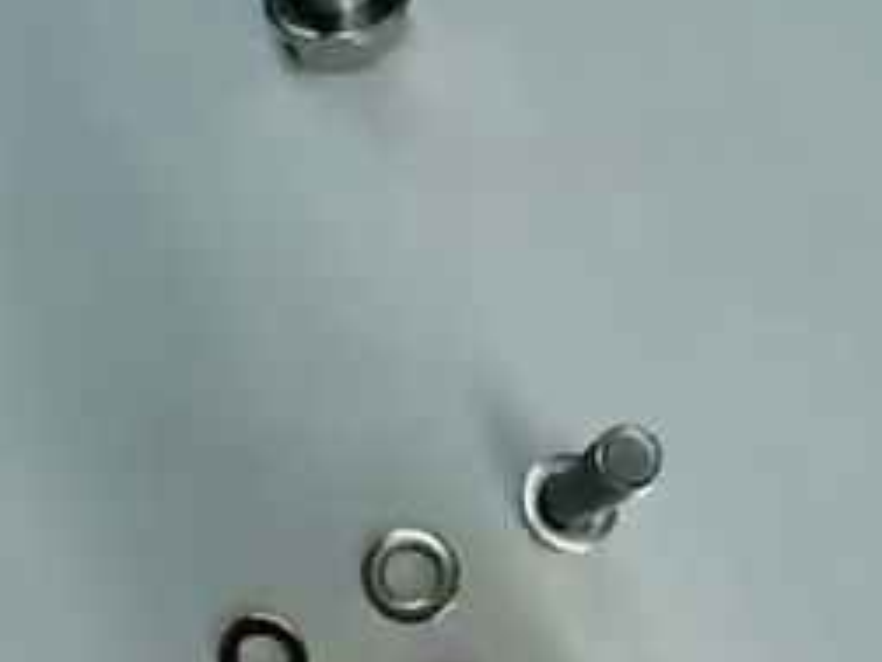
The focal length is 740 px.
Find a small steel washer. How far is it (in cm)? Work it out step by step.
Position in the image: (404, 541)
Edges: (366, 553), (454, 597)
Size in the image = √((454 - 366)² + (597 - 553)²) = 98 px
Real size ≈ 2.0 cm
Distance from the camera = focal length · real size / size in the image = 740 · 2.0 / 98 = 15.1 cm
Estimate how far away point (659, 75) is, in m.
0.178
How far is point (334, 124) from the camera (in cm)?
17.0
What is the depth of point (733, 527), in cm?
15.3
